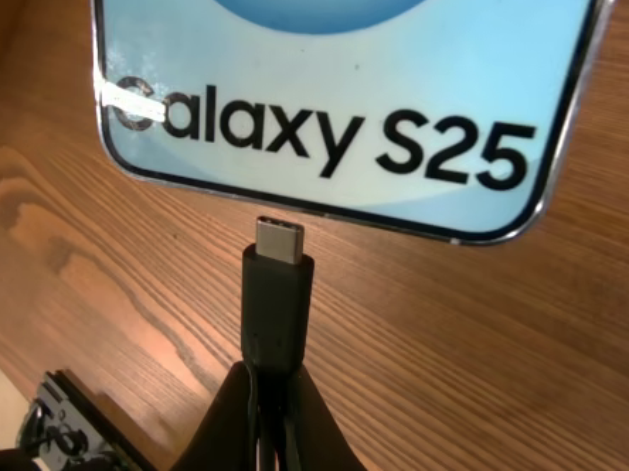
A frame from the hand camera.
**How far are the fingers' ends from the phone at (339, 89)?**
The phone at (339, 89) is 6.1 centimetres away.

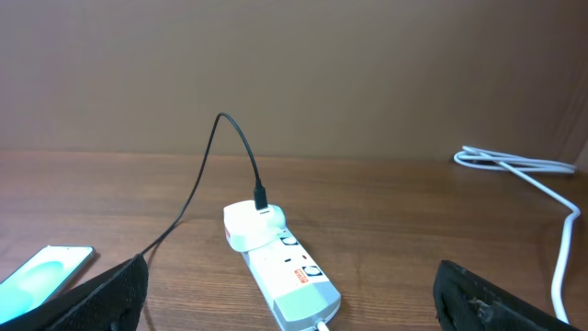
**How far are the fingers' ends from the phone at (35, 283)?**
The phone at (35, 283) is 36.7 centimetres away.

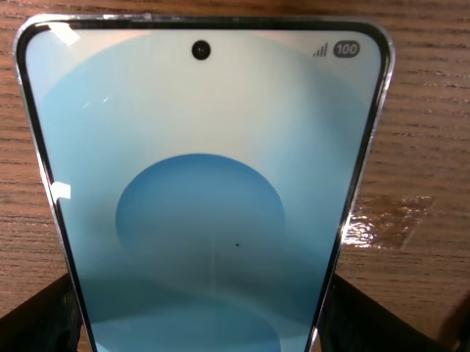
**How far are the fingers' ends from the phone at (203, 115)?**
The phone at (203, 115) is 5.6 centimetres away.

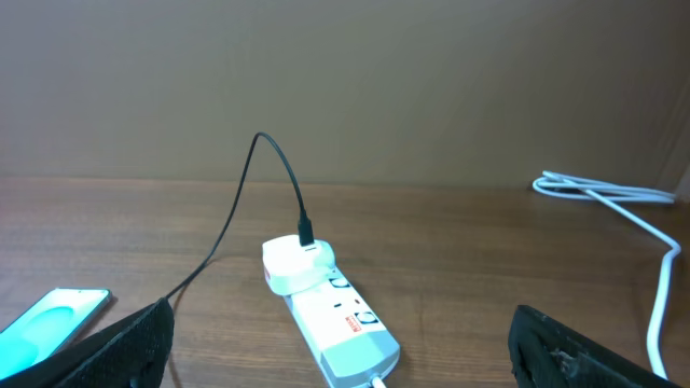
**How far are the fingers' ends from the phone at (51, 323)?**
The phone at (51, 323) is 37.1 centimetres away.

